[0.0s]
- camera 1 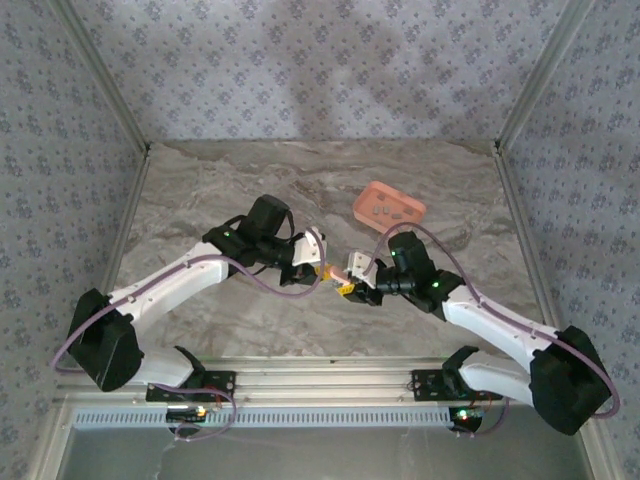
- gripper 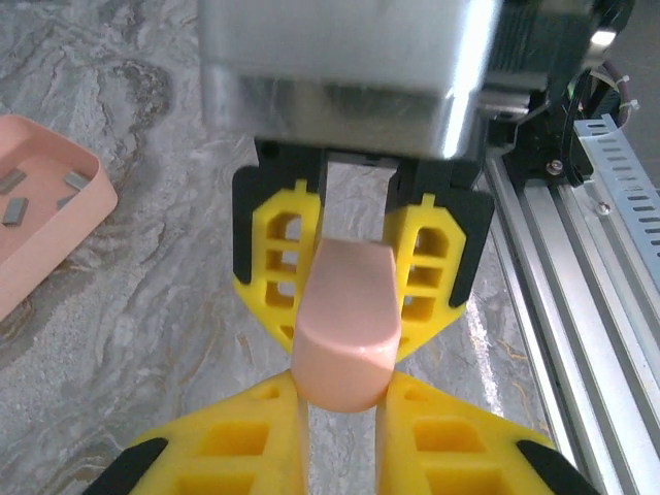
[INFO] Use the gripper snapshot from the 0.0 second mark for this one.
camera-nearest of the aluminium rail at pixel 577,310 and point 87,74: the aluminium rail at pixel 577,310
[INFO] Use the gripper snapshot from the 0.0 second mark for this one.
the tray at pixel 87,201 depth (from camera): 32 cm
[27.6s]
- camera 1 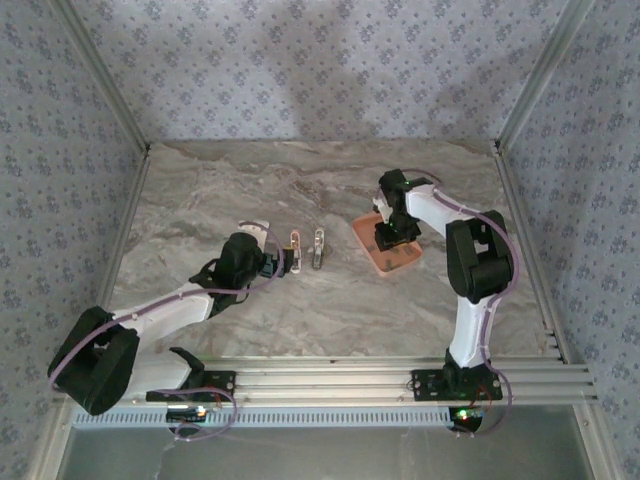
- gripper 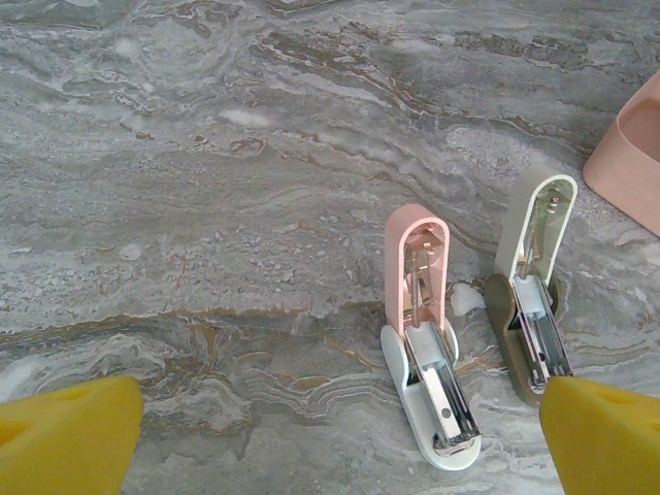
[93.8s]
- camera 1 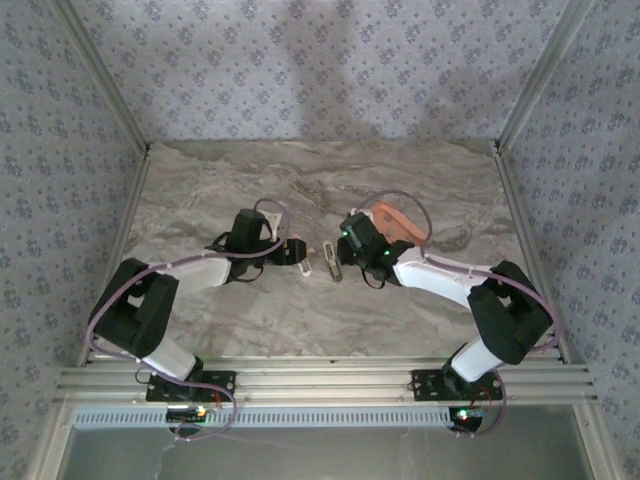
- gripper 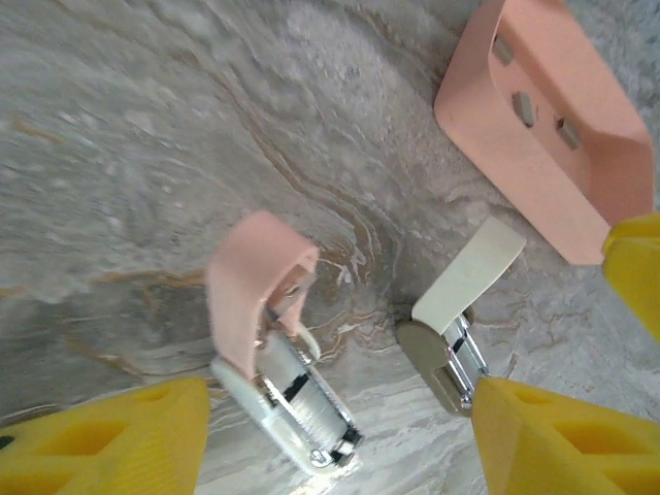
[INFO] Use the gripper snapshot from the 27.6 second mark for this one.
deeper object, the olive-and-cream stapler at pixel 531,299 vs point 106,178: point 106,178
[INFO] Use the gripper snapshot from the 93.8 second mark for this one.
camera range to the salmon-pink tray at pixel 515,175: 24 cm
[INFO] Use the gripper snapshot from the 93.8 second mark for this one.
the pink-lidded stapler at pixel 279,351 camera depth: 13 cm
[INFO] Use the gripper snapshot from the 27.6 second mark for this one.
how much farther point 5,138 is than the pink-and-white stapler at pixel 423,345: 6 cm
